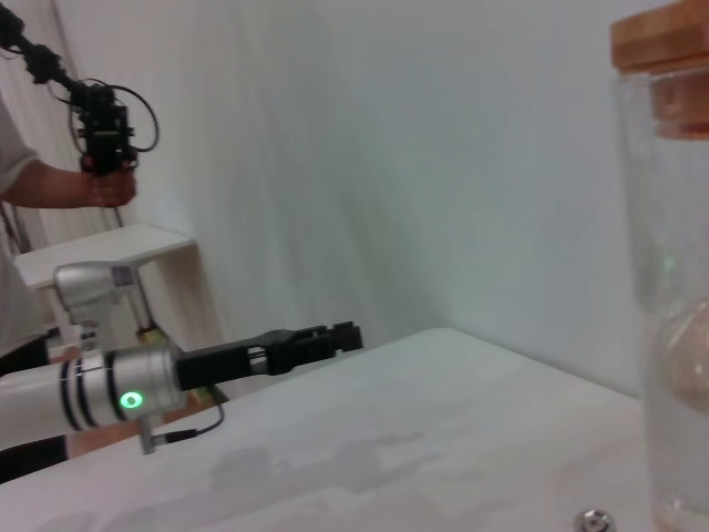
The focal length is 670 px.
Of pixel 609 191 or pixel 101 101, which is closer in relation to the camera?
pixel 609 191

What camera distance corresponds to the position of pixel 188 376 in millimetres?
535

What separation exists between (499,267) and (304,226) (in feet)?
1.775

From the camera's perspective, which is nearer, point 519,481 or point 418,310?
point 519,481

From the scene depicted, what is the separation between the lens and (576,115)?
1.989ft

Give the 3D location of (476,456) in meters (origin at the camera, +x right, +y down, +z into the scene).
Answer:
(0.104, 0.171, 0.612)

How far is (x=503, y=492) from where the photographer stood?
0.552m

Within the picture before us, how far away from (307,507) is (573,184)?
14.92 inches

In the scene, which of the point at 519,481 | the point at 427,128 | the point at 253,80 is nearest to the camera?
the point at 519,481

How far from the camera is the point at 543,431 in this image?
632 mm

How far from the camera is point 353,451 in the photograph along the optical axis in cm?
65.7

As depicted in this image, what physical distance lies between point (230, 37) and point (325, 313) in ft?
1.807

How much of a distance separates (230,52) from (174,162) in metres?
0.712

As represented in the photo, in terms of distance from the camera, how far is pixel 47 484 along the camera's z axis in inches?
27.66

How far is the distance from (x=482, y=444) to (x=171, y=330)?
2366 mm

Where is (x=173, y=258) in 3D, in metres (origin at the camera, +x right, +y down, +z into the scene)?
(-0.661, -0.033, 2.356)

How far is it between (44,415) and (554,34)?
0.525 m

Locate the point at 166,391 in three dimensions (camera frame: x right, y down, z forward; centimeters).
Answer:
(-15.1, 9.6, 52.1)

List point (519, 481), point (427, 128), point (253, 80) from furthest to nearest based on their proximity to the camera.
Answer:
point (253, 80) → point (427, 128) → point (519, 481)

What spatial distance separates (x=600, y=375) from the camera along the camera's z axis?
0.681m

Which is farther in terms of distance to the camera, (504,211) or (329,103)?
(329,103)

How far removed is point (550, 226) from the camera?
0.676 meters

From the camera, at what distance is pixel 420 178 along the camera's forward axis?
85.3 cm
